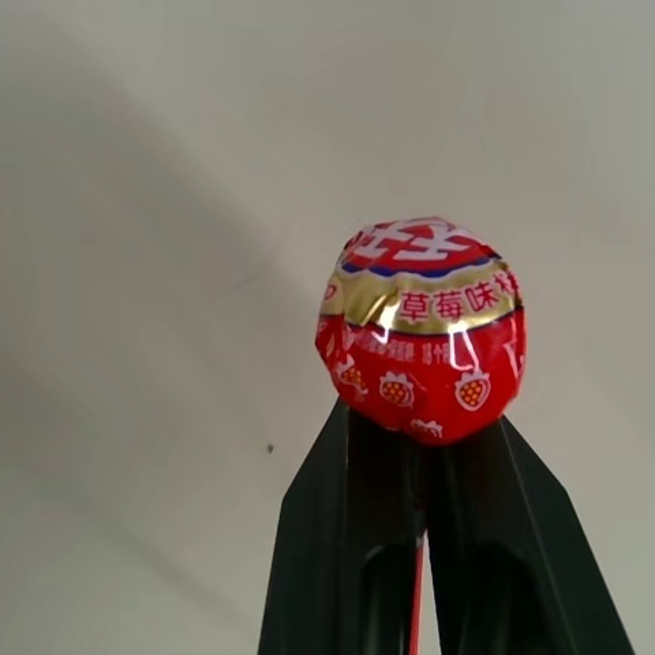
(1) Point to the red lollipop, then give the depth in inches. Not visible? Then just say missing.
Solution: <420, 329>, 2.5 in
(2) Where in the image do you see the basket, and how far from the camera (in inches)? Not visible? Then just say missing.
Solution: missing
